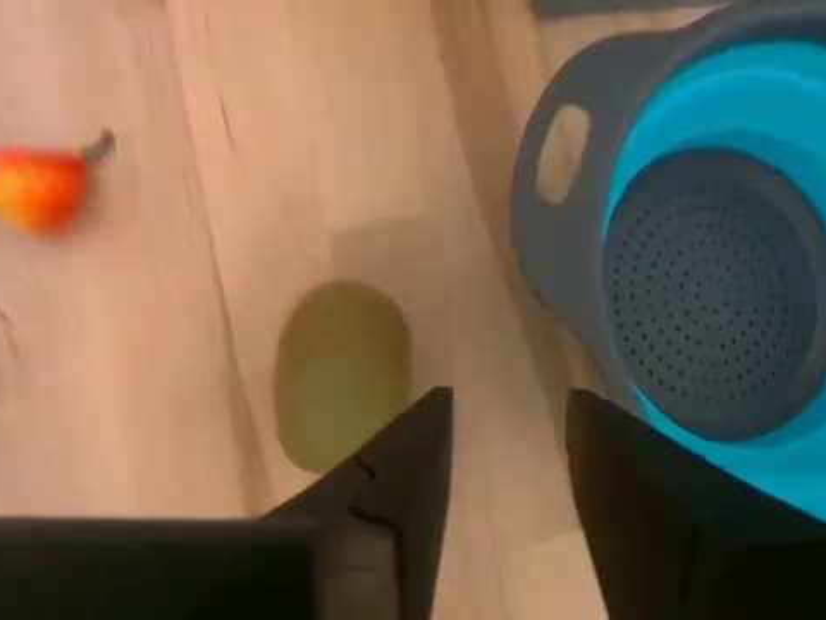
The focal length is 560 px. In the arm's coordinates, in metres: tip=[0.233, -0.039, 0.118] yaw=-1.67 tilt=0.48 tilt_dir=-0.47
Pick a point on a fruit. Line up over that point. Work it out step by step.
Fruit: pixel (30, 179)
Where the gripper would land: (430, 384)
Offset right in the picture ≈ -0.146 m
Offset up in the picture ≈ 0.072 m
Picture right, in the arm's axes = (cos(yaw), sin(yaw)) = (cos(-1.67), sin(-1.67)) = (-0.099, -0.995)
Picture up, in the arm's axes = (-sin(yaw), cos(yaw)) = (0.995, -0.099)
Move = offset right · picture right + offset up · picture up = -0.146 · (-0.099, -0.995) + 0.072 · (0.995, -0.099) = (0.086, 0.138) m
Goal = tip + move = (0.233, -0.039) + (0.086, 0.138) = (0.319, 0.099) m
Distance to move = √(0.086² + 0.138²) = 0.163 m
Lined up before the move (within 0.02 m)? 0.163 ≥ 0.02, so no
